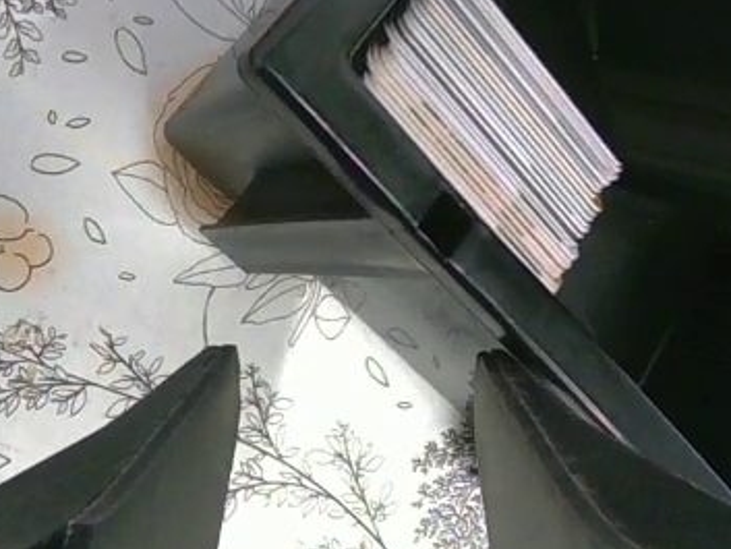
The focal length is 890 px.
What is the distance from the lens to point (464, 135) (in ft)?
0.48

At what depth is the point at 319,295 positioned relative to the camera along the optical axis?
0.20 metres

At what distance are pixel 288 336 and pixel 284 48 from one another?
0.10m

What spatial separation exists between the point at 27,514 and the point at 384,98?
0.08 m

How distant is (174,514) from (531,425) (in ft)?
0.14

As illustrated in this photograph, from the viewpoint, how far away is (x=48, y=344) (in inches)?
6.74

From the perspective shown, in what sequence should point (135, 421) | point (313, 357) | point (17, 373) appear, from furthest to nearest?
1. point (313, 357)
2. point (17, 373)
3. point (135, 421)

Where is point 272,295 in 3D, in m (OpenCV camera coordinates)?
(-0.020, 0.004, 0.194)

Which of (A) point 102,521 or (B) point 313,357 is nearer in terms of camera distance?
(A) point 102,521

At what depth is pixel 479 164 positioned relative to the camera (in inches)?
5.82

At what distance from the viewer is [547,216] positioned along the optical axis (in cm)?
15.7

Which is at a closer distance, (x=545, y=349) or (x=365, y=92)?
(x=365, y=92)

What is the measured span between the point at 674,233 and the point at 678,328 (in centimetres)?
2.7

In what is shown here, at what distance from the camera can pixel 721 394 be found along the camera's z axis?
0.748 ft

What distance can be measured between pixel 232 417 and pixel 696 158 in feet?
0.34

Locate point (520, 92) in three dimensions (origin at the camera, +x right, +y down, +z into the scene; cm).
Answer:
(2.6, -3.1, 15.1)

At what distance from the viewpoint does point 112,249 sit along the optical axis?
0.18m

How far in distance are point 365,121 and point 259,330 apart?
8.7 cm

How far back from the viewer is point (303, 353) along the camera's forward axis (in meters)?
0.20

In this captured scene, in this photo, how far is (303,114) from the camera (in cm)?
11.2

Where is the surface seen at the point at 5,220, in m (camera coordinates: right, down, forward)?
(-0.067, -0.010, 0.166)

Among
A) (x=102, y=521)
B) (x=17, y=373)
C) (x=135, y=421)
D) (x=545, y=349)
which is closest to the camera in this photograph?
(x=102, y=521)

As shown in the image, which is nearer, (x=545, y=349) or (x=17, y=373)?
(x=545, y=349)
